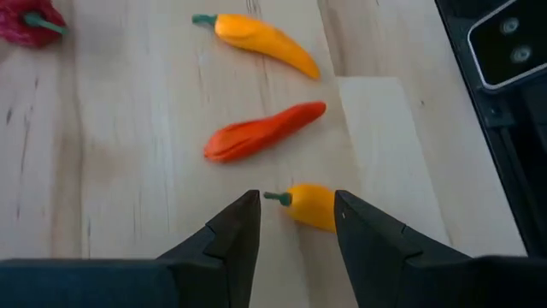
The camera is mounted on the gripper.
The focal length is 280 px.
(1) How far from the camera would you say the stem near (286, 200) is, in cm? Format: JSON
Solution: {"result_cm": 12}
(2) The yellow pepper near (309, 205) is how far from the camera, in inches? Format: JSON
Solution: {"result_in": 5}
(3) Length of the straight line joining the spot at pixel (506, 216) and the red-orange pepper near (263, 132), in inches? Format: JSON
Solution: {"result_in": 6}
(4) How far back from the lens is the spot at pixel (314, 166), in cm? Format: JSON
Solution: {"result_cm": 13}
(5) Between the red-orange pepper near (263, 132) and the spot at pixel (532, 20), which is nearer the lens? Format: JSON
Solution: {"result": "red-orange pepper near (263, 132)"}
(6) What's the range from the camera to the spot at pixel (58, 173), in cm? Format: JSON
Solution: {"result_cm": 10}
